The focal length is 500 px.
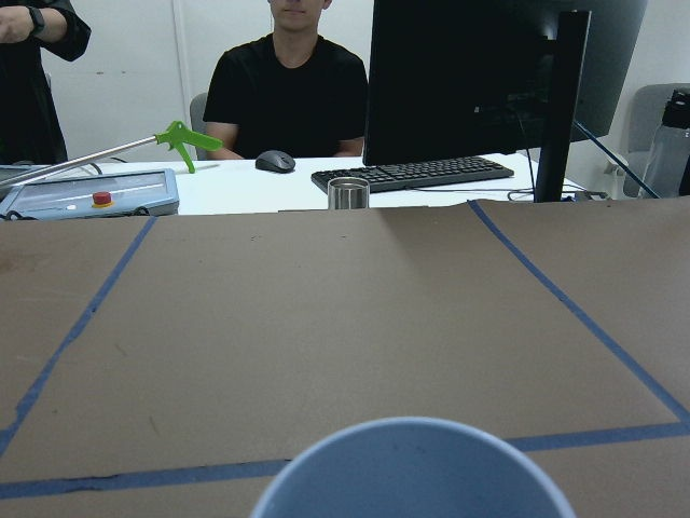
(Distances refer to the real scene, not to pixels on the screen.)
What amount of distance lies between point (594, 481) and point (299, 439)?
0.16 metres

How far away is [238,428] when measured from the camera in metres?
0.29

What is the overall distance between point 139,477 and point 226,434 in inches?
1.96

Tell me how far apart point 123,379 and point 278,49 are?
1283 mm

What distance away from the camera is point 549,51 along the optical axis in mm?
736

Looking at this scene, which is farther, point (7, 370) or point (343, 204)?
point (343, 204)

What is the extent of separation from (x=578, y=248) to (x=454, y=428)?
15.98 inches

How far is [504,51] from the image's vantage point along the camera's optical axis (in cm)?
70.6

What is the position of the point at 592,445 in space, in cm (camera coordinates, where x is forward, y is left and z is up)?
(28.1, -13.9, -10.6)

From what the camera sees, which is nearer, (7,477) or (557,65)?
(7,477)

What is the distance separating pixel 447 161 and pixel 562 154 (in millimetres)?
475

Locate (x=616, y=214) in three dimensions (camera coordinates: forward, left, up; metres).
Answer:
(0.625, -0.339, 0.054)

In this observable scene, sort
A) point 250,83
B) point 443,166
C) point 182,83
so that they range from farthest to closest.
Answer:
1. point 182,83
2. point 250,83
3. point 443,166

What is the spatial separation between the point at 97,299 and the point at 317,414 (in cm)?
24.3

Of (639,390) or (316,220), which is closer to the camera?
(639,390)

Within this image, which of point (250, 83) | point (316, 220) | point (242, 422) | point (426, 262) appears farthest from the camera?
point (250, 83)

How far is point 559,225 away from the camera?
0.59 m

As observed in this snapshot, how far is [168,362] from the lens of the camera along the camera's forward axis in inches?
13.78

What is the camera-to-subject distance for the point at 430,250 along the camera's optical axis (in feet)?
1.72

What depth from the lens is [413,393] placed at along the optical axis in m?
0.32

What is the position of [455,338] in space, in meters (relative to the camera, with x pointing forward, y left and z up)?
(0.377, -0.083, -0.061)

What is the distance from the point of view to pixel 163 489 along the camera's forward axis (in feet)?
0.83

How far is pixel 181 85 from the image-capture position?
233.4 centimetres
